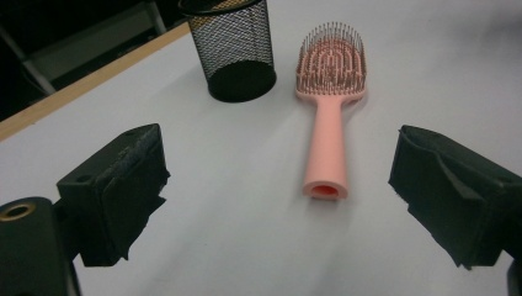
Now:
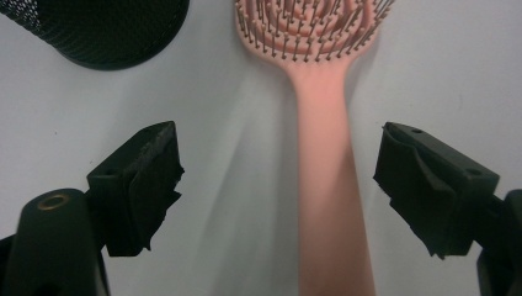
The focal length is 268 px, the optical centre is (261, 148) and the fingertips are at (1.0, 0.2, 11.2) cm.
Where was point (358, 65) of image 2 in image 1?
[354, 109]
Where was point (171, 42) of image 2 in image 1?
[261, 96]
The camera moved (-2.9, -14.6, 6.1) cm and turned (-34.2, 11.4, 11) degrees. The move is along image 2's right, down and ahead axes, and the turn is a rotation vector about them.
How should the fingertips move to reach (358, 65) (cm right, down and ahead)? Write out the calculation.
Same point in image 1: (354, 109)
Lens distortion: small
With the camera's turn undone = (354, 109) rotated by (34.2, -11.4, -11) degrees = (288, -108)
Disparity in y = -108 - 65 = -173 px
Pixels from centre = -108 - 148 = -256 px
Depth = (focal length · move down - pixels from centre · move ahead) / disparity = (268 · (-14.6) - (-256) · 6.1) / (-173) = (-3912.8 - (-1561.6)) / (-173) = -2351.2 / (-173) = 13.6 cm
Right of the camera = (x - centre x) · depth / focal length = (358 - 261) · 13.6 / 268 = 4.9 cm
Down from the camera = (y - centre y) · depth / focal length = (65 - 148) · 13.6 / 268 = -4.2 cm
From the fingertips = (right, down, depth) - fingertips = (4.9, -4.2, 13.6) - (1.0, 0.2, 11.2) = (3.9, -4.4, 2.4) cm
Between the fingers? no
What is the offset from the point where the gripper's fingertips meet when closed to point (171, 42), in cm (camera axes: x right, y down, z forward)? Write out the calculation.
Same point in image 1: (261, 96)
Lens distortion: small
With the camera's turn undone = (261, 96) rotated by (34.2, -11.4, -11) degrees = (160, -118)
Disparity in y = -118 - 42 = -160 px
Pixels from centre = -118 - 148 = -266 px
Depth = (focal length · move down - pixels from centre · move ahead) / disparity = (268 · (-14.6) - (-266) · 6.1) / (-160) = (-3912.8 - (-1622.6)) / (-160) = -2290.2 / (-160) = 14.3 cm
Right of the camera = (x - centre x) · depth / focal length = (171 - 261) · 14.3 / 268 = -4.8 cm
Down from the camera = (y - centre y) · depth / focal length = (42 - 148) · 14.3 / 268 = -5.7 cm
From the fingertips = (right, down, depth) - fingertips = (-4.8, -5.7, 14.3) - (1.0, 0.2, 11.2) = (-5.8, -5.9, 3.1) cm
Between the fingers? no
